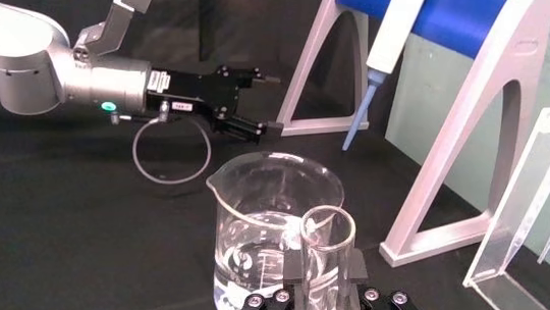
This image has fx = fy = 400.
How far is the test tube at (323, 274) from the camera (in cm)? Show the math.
True span ~ 1.5 cm
Opposite edges: (304, 274), (348, 274)
Span in pixels = 348 - 304 = 44 px
Depth = focal length * true span / span in pixels = 400 * 1.5 / 44 = 13.6 cm
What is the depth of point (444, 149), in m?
0.35
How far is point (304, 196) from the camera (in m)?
0.34
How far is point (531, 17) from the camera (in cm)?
31.4
